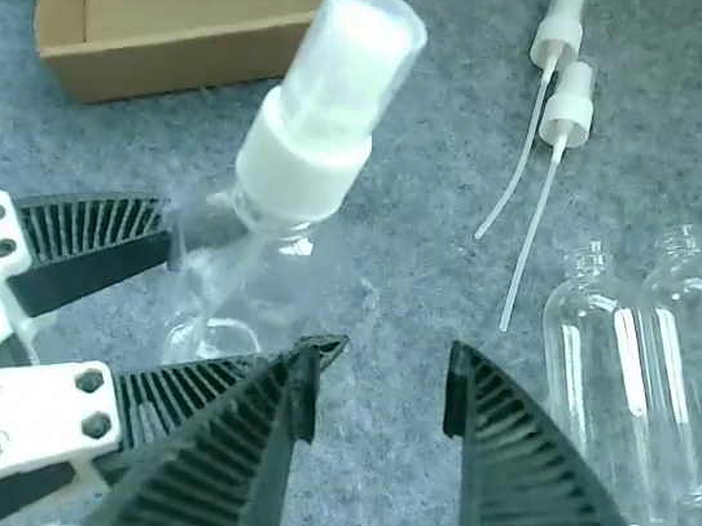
Can you tell how much farther the camera is from pixel 520,272 than from pixel 240,275? 4.8 inches
What is the depth value of the cardboard box at 196,43? 10.4 inches
Say the depth of pixel 233,455. 3.7 inches
Which sits closer to the camera, pixel 118,410 or pixel 589,169, in this frame? pixel 118,410
Am I right that pixel 78,430 is closer to the camera than pixel 659,152, or not? True or false? true
